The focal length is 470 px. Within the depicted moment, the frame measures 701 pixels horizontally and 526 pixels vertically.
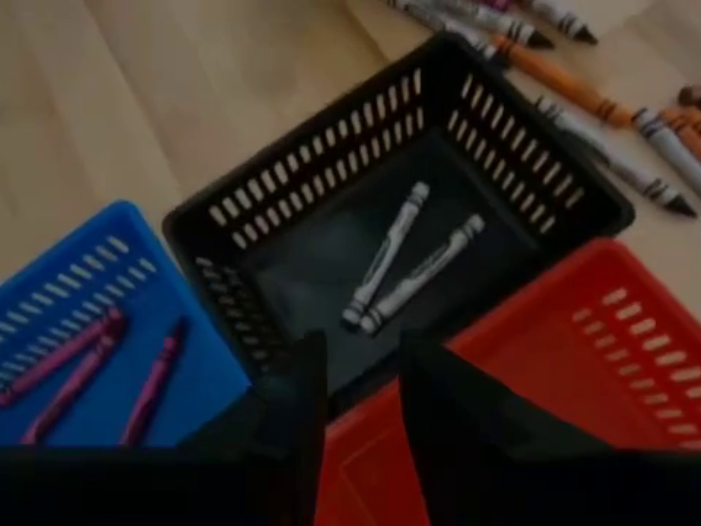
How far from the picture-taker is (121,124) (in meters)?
0.275

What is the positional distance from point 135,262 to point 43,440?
10.2cm

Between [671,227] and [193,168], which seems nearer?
[671,227]

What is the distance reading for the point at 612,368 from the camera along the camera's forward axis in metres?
0.210

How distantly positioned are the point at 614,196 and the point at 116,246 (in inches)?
8.14

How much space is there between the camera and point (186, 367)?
0.231m

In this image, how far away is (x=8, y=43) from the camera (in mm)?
301

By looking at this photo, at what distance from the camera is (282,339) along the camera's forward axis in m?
0.226

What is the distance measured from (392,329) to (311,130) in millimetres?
97

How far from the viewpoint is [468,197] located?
0.242 meters

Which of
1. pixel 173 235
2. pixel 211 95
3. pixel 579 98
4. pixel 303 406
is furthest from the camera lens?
pixel 211 95

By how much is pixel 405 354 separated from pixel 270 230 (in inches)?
6.06

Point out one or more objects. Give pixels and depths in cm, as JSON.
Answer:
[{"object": "black basket", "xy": [285, 219], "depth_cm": 23.9}]

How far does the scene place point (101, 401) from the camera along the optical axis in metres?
0.230

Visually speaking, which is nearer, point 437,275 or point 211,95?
point 437,275

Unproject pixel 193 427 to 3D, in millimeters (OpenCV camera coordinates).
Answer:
(-75, 79, 222)

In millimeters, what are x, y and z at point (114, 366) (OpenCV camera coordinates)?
(-121, 53, 234)

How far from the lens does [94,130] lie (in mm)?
275
